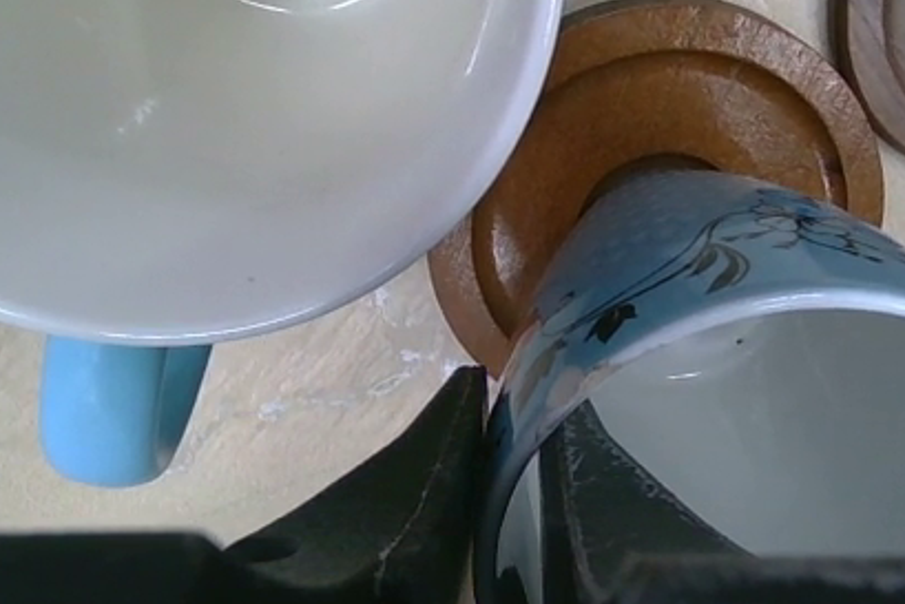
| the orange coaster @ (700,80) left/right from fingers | 39 millimeters to the right. |
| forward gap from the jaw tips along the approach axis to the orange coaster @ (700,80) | 73 millimeters. |
